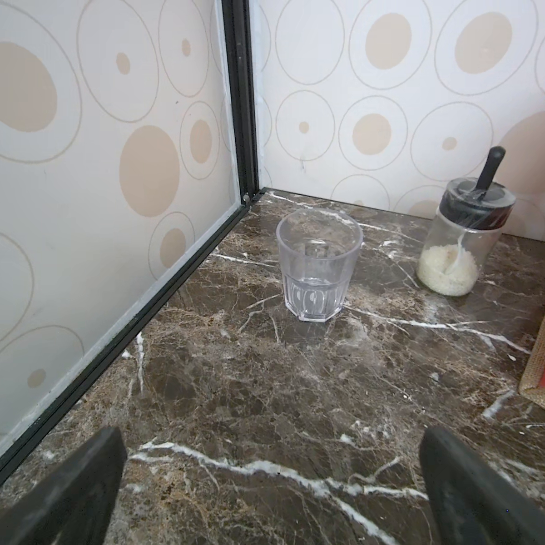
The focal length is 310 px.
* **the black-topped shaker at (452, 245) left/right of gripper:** Right.
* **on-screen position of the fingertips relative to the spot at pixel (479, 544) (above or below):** Above.
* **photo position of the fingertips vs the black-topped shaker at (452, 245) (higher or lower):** Lower.
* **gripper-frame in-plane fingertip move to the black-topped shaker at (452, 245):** Right 190 millimeters / down 33 millimeters.
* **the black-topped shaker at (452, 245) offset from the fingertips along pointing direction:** 235 millimeters.
